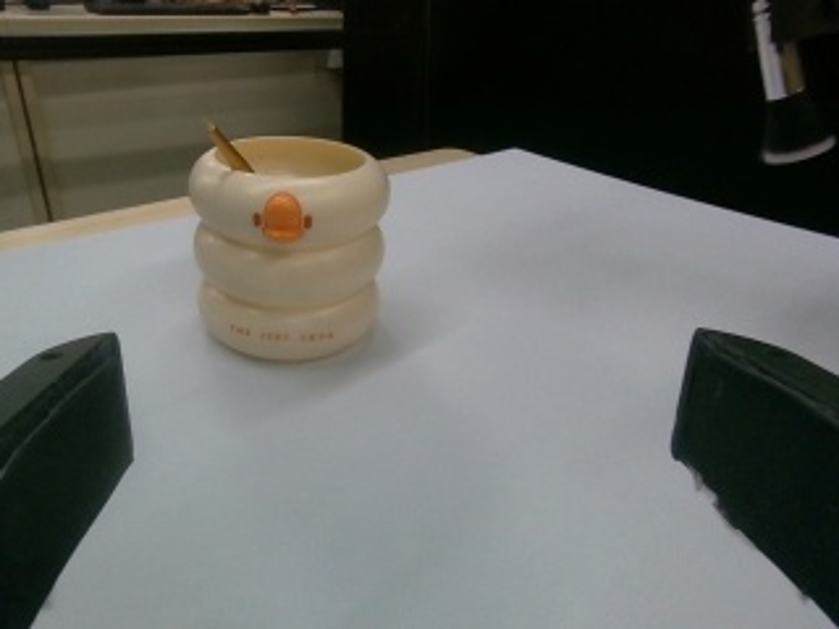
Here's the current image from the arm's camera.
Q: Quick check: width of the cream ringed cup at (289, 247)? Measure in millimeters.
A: 96 millimeters
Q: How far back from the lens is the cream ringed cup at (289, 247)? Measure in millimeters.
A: 264 millimeters
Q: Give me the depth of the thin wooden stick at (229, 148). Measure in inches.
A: 10.1 inches
